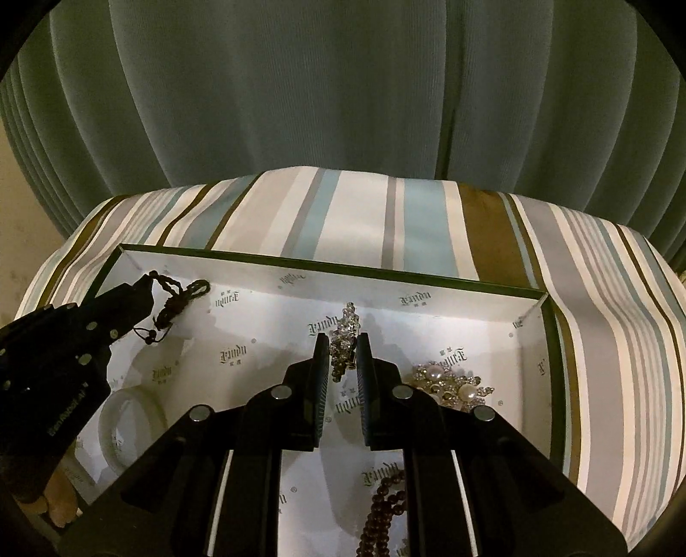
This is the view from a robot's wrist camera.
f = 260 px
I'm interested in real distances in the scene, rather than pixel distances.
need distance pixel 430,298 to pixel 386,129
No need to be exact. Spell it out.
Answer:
thirty-eight centimetres
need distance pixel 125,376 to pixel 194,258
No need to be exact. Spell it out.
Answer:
eleven centimetres
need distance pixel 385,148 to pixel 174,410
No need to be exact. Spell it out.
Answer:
forty-eight centimetres
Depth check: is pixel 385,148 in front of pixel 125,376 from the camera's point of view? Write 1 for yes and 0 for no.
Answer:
0
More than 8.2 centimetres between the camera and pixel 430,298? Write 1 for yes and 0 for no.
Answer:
1
